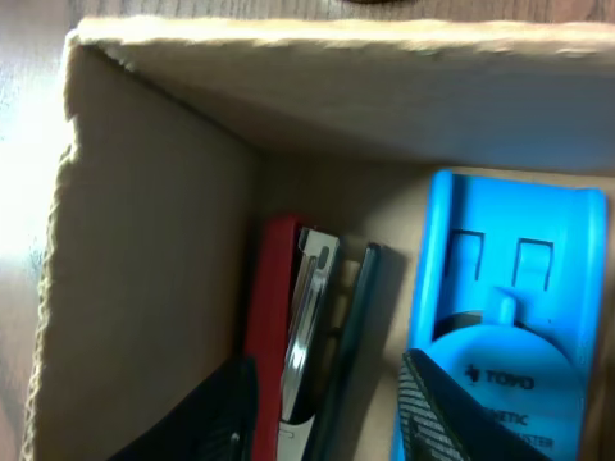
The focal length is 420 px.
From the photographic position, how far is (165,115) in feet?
0.293

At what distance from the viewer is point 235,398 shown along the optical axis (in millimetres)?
80

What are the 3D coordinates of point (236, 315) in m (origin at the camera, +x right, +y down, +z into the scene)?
(-0.025, 0.030, 0.146)

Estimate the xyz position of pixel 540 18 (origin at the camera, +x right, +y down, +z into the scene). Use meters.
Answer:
(0.081, -0.074, 0.139)

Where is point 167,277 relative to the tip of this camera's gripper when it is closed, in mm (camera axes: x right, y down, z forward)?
(-37, -23, 5)

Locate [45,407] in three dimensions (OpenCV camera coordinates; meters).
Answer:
(-0.043, 0.029, 0.070)

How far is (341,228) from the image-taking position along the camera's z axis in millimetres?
151

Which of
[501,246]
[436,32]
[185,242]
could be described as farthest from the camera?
[501,246]

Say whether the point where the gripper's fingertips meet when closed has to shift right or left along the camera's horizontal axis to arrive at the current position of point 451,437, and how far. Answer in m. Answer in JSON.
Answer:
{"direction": "right", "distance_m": 0.017}

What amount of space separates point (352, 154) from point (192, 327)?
0.073 meters

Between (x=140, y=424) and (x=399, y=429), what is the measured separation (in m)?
0.082

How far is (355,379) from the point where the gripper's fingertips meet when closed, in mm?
62

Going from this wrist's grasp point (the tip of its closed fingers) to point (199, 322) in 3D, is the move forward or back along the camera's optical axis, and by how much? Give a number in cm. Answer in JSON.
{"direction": "forward", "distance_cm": 2.4}

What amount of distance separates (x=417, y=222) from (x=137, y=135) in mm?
97

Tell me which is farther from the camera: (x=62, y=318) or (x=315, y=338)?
(x=315, y=338)

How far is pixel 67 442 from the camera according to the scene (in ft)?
0.250

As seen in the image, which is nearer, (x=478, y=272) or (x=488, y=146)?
(x=488, y=146)

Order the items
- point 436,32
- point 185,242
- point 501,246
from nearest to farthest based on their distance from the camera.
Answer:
point 436,32 < point 185,242 < point 501,246

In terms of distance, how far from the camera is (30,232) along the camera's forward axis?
0.178 meters

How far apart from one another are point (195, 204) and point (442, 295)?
0.081 meters

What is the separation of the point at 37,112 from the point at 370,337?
163mm

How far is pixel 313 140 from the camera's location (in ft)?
0.392

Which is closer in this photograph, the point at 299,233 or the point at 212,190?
the point at 212,190

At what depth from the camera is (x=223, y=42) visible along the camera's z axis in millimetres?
59

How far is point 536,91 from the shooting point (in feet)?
0.215

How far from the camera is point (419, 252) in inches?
5.19

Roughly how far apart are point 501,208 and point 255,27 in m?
0.106
